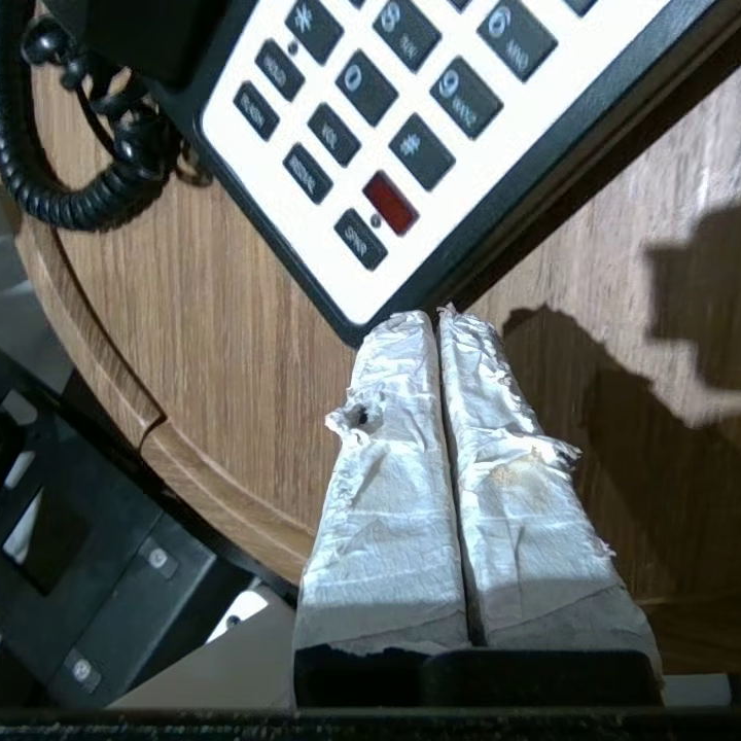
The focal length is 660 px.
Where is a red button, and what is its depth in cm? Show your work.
Pixel: (385, 197)
Edge pixels: (371, 181), (409, 226)
Apparent size = sqrt((409 - 371)^2 + (226 - 181)^2) = 59 px
True size: about 1.4 cm
Distance from the camera = focal length * true size / apparent size = 660 * 1.4 / 59 = 15.7 cm
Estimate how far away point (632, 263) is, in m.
0.172
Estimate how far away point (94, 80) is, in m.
0.195
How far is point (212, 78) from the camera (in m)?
0.175
